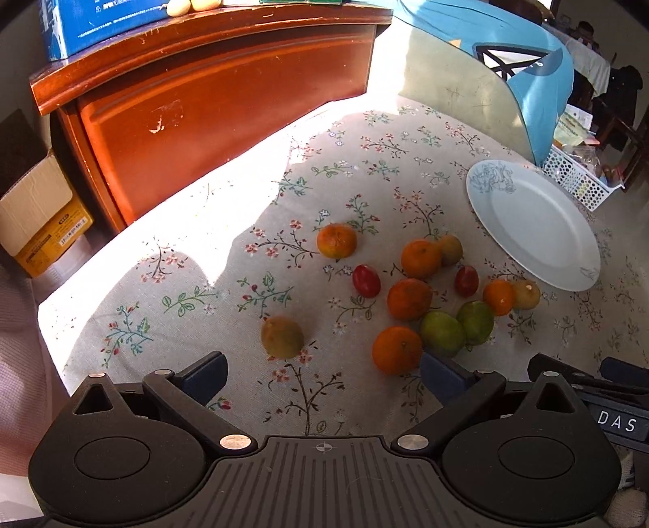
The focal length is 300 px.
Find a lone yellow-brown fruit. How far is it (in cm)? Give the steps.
Location: (282, 337)
Opposite edges: (260, 337), (304, 337)
Apparent size = 304 - 260 = 44 px
Real size ~ 2.9 cm
Depth = focal length * real size / apparent size = 300 * 2.9 / 44 = 19.8 cm
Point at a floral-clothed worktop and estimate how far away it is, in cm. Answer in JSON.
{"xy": [252, 228], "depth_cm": 25.9}
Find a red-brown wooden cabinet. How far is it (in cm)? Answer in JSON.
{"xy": [211, 98], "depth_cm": 25.1}
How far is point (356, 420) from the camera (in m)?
0.175
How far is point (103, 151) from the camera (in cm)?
19.4
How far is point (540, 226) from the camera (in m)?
0.293
